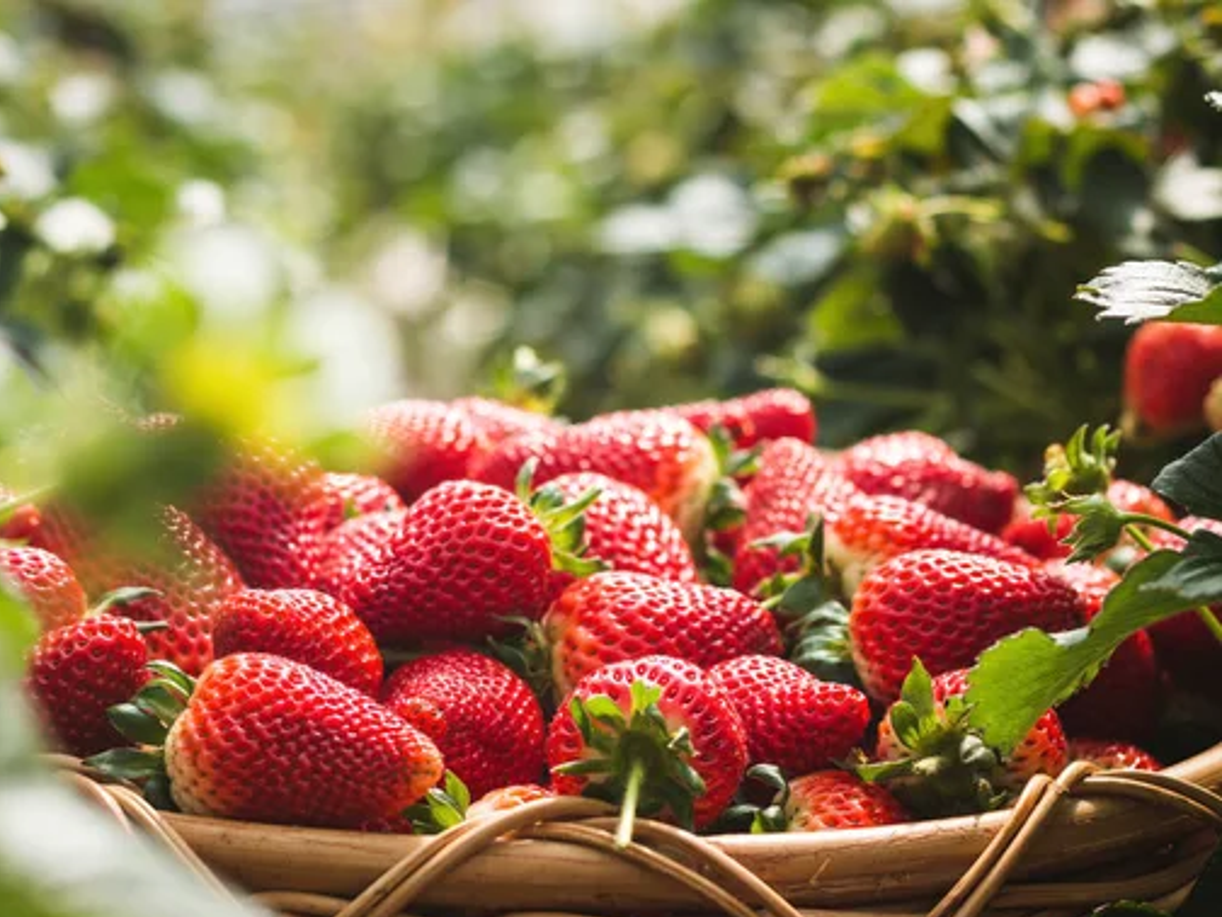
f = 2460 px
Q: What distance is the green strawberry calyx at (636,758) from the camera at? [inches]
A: approximately 14.8 inches
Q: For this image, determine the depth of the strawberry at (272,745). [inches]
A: approximately 14.8 inches
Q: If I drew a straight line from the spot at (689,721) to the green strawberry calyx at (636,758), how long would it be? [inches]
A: approximately 0.4 inches
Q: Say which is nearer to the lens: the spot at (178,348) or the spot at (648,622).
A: the spot at (178,348)
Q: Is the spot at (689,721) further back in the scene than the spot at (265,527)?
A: no
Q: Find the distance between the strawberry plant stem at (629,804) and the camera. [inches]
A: approximately 14.4 inches
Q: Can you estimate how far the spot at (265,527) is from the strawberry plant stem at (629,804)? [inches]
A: approximately 4.3 inches
